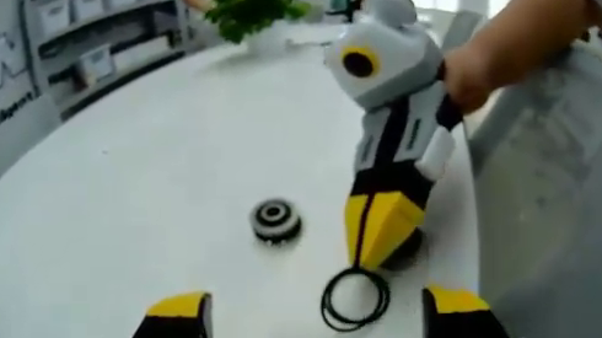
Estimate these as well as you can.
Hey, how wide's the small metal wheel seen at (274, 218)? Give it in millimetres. approx. 38 millimetres
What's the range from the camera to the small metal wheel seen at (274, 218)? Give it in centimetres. approx. 21.1 centimetres
